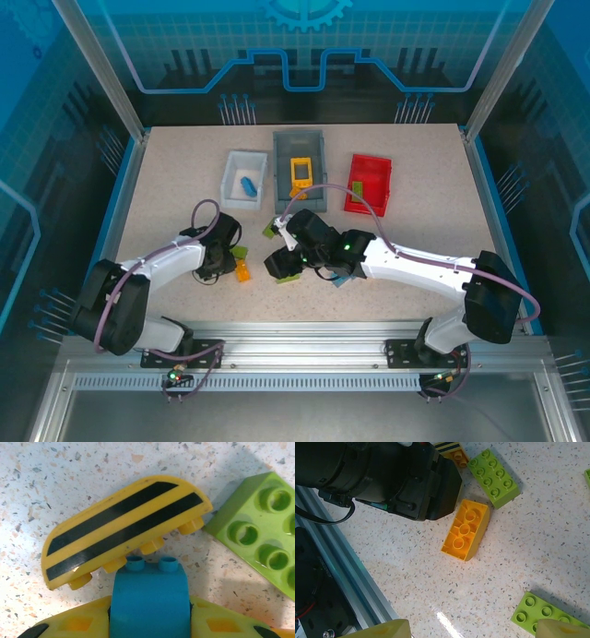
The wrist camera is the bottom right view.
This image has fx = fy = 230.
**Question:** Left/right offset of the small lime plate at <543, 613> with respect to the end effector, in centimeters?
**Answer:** 6 centimeters to the right

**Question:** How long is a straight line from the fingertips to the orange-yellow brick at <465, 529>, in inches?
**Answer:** ~7 inches

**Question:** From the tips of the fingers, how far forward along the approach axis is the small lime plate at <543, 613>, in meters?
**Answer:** ~0.09 meters

